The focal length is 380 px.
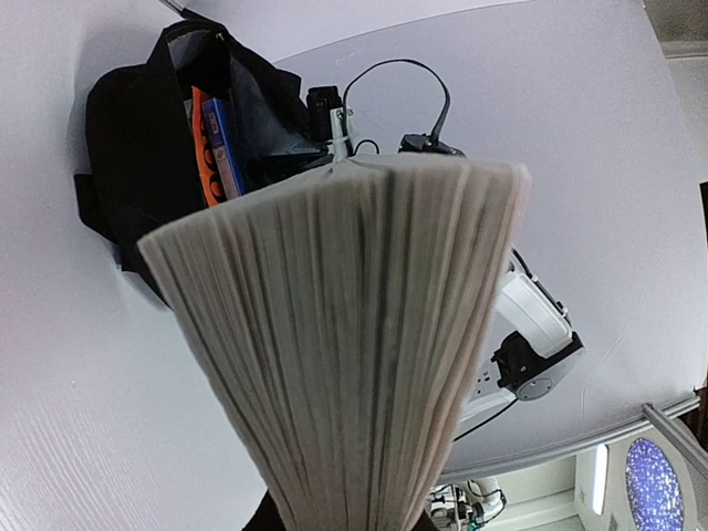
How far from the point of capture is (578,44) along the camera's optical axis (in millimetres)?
637

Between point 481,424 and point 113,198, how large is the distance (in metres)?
0.575

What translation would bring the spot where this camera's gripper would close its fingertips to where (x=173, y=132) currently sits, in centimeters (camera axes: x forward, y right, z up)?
(14.1, -12.0, 14.0)

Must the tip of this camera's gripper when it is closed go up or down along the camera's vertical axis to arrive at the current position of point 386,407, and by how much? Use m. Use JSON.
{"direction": "up", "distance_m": 0.030}

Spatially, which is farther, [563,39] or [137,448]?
[563,39]

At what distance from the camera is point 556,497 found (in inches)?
181.73

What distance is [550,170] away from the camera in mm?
691

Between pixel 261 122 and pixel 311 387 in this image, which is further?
pixel 261 122

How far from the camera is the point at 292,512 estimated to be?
0.189 ft

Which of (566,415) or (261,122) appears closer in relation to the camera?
(261,122)

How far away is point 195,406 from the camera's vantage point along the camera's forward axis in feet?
1.071

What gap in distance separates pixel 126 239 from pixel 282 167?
183mm

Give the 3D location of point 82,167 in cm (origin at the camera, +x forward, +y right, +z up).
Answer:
(24.9, -21.2, 7.4)

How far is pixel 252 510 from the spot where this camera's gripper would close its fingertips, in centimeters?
36.2

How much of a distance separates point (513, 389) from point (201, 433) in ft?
1.306

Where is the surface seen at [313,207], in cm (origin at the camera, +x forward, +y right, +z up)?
(5.1, -0.4, 0.7)

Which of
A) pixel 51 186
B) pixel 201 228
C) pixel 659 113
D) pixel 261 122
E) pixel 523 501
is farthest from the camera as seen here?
pixel 523 501

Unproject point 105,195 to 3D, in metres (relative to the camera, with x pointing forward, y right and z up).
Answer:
(0.236, -0.175, 0.046)

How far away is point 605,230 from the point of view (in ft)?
2.221

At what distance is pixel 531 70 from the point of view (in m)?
0.671

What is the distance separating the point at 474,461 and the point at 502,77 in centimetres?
88.8

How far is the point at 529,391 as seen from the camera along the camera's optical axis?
0.460 metres

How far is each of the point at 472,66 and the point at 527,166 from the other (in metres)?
0.240

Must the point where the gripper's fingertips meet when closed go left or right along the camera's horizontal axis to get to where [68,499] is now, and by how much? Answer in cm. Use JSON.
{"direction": "left", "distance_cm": 17.7}

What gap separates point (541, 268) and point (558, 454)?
1.546 feet

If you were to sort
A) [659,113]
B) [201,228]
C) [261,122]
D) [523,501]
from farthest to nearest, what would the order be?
[523,501]
[659,113]
[261,122]
[201,228]

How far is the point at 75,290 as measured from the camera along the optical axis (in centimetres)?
22.5
